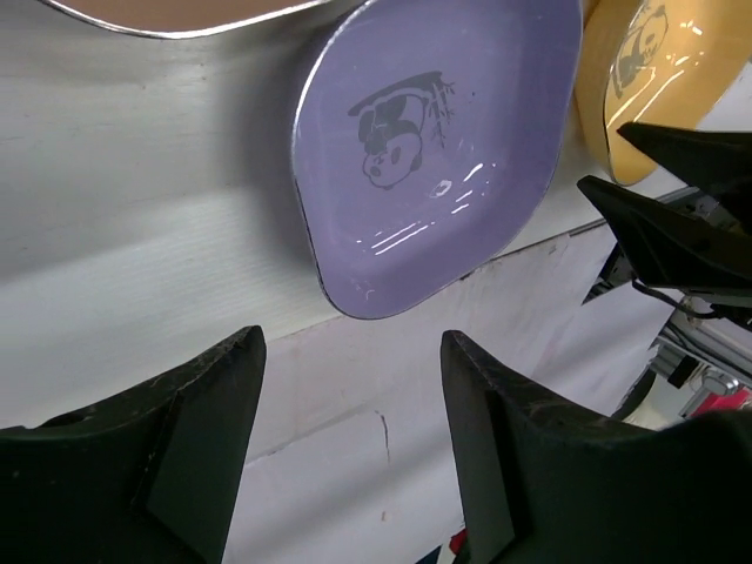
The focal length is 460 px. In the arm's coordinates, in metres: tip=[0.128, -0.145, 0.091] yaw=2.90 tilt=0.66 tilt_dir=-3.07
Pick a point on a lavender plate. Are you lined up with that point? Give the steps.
Lavender plate: at (435, 105)
Spot straight below the gripper: (248, 230)
Offset right in the image ≈ 0.101 m
Offset up in the image ≈ 0.035 m
Image right, in the arm's axes = (cos(yaw), sin(yaw)) = (cos(2.90), sin(2.90)) = (-0.971, 0.239)
Image up, in the arm's axes = (-sin(yaw), cos(yaw)) = (-0.239, -0.971)
Move = offset right * image right + offset up * image up = 0.101 * (-0.971, 0.239) + 0.035 * (-0.239, -0.971) = (-0.106, -0.010) m
Goal = tip + move = (0.128, -0.145) + (-0.106, -0.010) = (0.022, -0.155) m
Length of the move = sqrt((-0.106)^2 + (-0.010)^2) = 0.106 m
Lined up (within 0.02 m)? 0.106 >= 0.02, so no
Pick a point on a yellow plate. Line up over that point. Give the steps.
Yellow plate: at (659, 61)
Spot straight below the gripper: (248, 230)
Offset right in the image ≈ 0.297 m
Offset up in the image ≈ 0.029 m
Image right, in the arm's axes = (cos(yaw), sin(yaw)) = (cos(2.90), sin(2.90)) = (-0.971, 0.239)
Image up, in the arm's axes = (-sin(yaw), cos(yaw)) = (-0.239, -0.971)
Move = offset right * image right + offset up * image up = 0.297 * (-0.971, 0.239) + 0.029 * (-0.239, -0.971) = (-0.295, 0.043) m
Goal = tip + move = (0.128, -0.145) + (-0.295, 0.043) = (-0.167, -0.102) m
Length of the move = sqrt((-0.295)^2 + 0.043^2) = 0.298 m
Lined up before moving (within 0.02 m)? 0.298 >= 0.02, so no
